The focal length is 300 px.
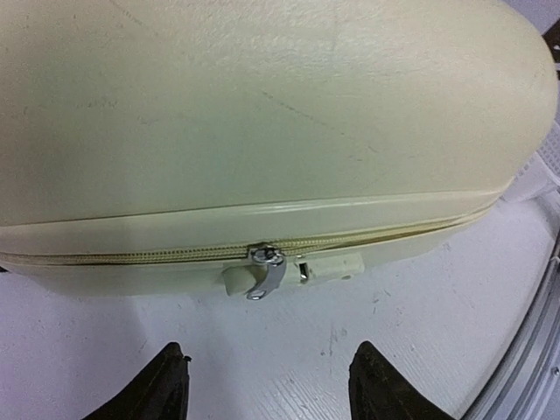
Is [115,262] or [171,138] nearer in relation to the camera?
[171,138]

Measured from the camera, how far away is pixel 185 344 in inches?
7.89

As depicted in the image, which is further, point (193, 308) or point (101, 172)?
point (193, 308)

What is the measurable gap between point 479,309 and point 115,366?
1.141ft

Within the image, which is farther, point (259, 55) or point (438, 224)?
point (438, 224)

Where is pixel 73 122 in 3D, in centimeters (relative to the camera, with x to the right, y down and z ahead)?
(-5.2, -2.2, 6.5)

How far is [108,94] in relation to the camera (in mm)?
63

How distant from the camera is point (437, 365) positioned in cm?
21.8

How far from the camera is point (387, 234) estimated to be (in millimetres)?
144

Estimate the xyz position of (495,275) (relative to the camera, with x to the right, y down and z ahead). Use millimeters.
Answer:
(270, 84, 286)

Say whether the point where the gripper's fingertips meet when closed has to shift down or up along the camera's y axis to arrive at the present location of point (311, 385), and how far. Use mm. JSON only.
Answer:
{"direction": "down", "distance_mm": 84}

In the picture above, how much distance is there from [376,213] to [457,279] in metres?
0.22

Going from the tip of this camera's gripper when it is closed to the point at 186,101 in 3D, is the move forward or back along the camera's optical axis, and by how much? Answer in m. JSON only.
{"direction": "back", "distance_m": 0.023}

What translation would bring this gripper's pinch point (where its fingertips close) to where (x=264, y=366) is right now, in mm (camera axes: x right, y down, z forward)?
(-5, 67, 109)

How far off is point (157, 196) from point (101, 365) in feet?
0.57

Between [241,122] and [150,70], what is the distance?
2.8 centimetres

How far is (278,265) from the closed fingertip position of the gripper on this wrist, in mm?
44

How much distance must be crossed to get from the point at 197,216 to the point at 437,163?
0.10 meters

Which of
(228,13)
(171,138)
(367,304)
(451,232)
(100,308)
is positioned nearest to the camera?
(228,13)

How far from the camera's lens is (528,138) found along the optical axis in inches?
4.71

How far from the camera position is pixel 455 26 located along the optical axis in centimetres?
7.0

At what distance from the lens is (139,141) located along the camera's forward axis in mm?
76

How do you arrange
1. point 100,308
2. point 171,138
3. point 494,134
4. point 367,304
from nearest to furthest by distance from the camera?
point 171,138 < point 494,134 < point 100,308 < point 367,304

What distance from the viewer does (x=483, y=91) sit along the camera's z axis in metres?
0.09

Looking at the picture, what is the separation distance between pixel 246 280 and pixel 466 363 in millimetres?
245

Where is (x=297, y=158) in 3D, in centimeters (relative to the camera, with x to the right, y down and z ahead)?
(0.8, -1.5, 9.4)

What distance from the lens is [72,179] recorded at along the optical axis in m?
0.08
